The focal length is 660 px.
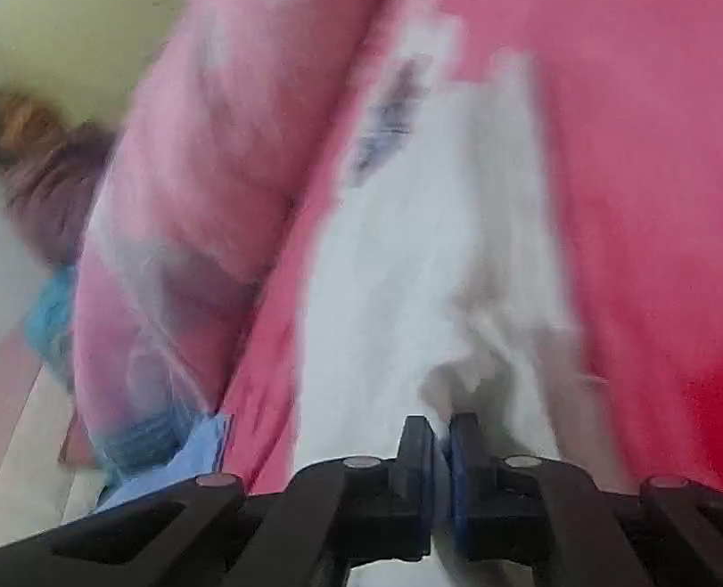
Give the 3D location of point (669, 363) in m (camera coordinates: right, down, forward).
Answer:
(0.065, 0.015, 0.131)

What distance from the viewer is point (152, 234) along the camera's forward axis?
31.32 inches

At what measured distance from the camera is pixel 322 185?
26.41 inches

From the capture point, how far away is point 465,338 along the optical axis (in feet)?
0.539

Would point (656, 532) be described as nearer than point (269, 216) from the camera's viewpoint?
Yes

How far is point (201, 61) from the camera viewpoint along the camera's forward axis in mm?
733

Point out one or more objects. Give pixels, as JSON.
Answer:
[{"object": "white garment", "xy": [415, 258]}]

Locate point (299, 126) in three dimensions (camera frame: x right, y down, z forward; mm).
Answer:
(-71, -185, 730)

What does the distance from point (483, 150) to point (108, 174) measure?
747 millimetres

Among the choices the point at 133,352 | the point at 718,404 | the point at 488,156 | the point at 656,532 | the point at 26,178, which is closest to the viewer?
the point at 656,532

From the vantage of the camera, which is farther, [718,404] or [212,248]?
[212,248]

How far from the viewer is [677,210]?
145 millimetres

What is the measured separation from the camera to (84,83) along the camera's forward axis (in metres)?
2.260

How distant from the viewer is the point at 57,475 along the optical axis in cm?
149.6

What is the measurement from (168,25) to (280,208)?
5.539 ft

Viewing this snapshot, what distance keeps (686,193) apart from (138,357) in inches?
33.87

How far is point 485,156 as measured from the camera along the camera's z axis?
242 millimetres

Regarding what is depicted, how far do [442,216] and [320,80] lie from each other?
0.522 metres
